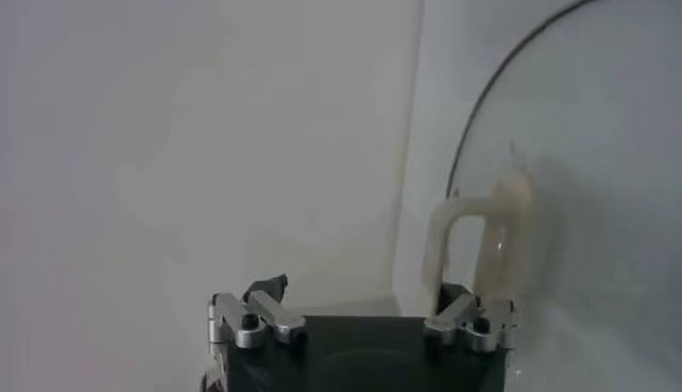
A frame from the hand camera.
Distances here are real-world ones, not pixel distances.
For the log: distance between the spot at (473, 65) and the spot at (288, 46)? No need to be exact. Tell me briefly. roughly 25cm
Estimate the distance that separates the spot at (46, 66) and the spot at (621, 371). No need to be exact. Tell me briefly. About 62cm apart.
Distance of the spot at (470, 130) relative to the spot at (305, 173)? No need to be exact. Tell me briefly. ~27cm
Can you tell how far the spot at (288, 46) is from the camera? No need to be exact. Tell me briefly. The depth is 45cm.
Which is farther out, the spot at (621, 371) or the spot at (305, 173)? Tell me briefly. The spot at (305, 173) sits farther back.
Please tell me whether the spot at (345, 54) or the spot at (473, 65) is farther from the camera. Tell me briefly. The spot at (345, 54) is farther.
